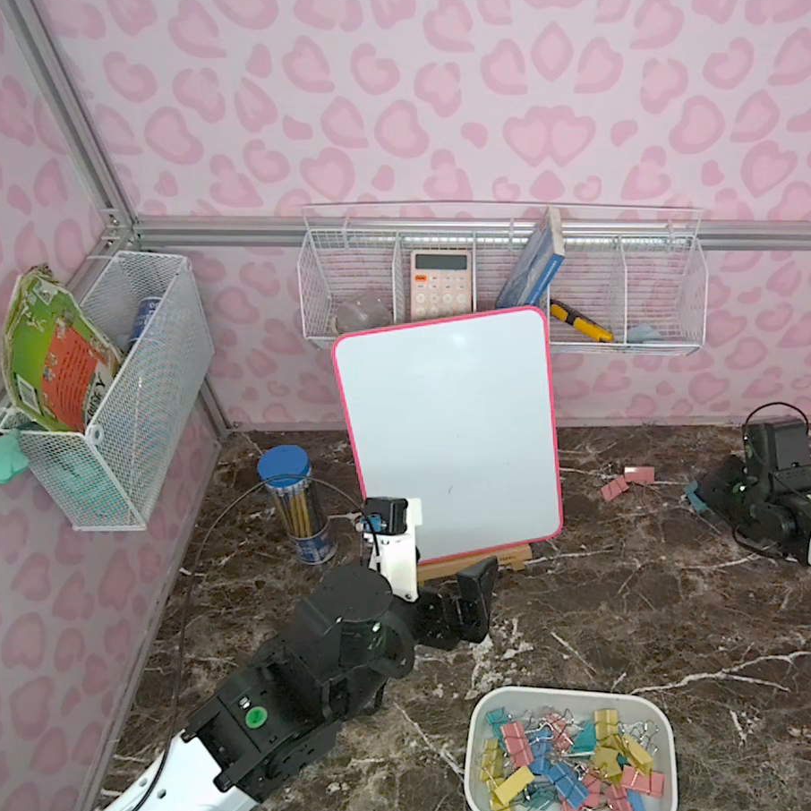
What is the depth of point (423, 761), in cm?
85.7
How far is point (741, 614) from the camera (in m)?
0.985
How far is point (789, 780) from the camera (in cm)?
83.6
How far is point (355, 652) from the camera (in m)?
0.493
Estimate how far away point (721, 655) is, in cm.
94.1
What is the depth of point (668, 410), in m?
1.257
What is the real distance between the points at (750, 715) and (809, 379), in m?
0.628
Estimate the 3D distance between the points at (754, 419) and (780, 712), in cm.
57.6
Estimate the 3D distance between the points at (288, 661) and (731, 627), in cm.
67.8
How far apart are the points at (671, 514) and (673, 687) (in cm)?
29.8
